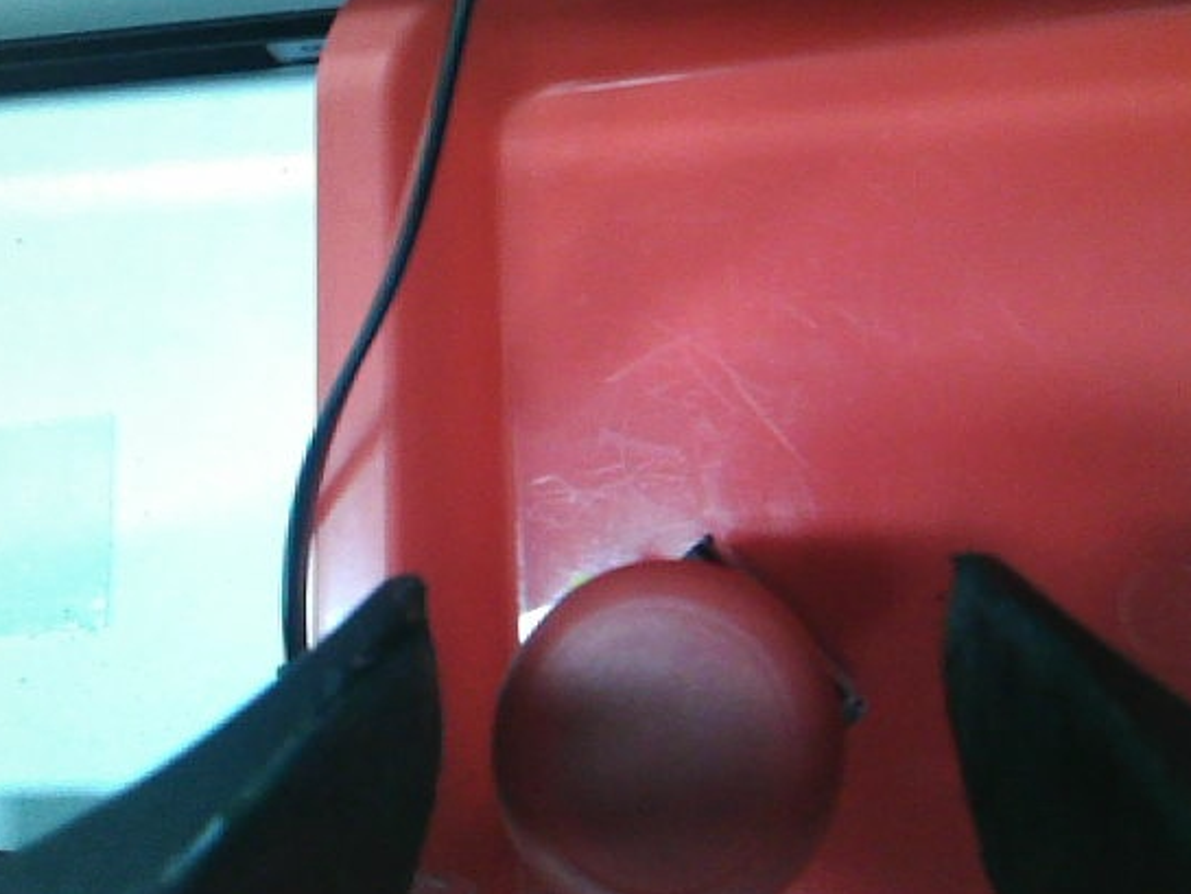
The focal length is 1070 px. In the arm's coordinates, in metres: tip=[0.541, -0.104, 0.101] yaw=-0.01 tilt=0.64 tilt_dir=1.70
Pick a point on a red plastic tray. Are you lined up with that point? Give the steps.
Red plastic tray: pixel (892, 228)
Going straight down, the gripper lands at: (707, 650)
Error right in the image ≈ 0.030 m
Error up in the image ≈ 0.076 m
Image right, in the arm's axes = (cos(yaw), sin(yaw)) = (cos(-0.01), sin(-0.01)) = (1.000, -0.010)
Image up, in the arm's axes = (-sin(yaw), cos(yaw)) = (0.010, 1.000)
Move = error right * image right + error up * image up = 0.030 * (1.000, -0.010) + 0.076 * (0.010, 1.000) = (0.031, 0.076) m
Target = tip + move = (0.541, -0.104) + (0.031, 0.076) = (0.572, -0.028) m
Length of the move = sqrt(0.031^2 + 0.076^2) = 0.082 m
Lined up (within 0.02 m)? 0.082 >= 0.02, so no
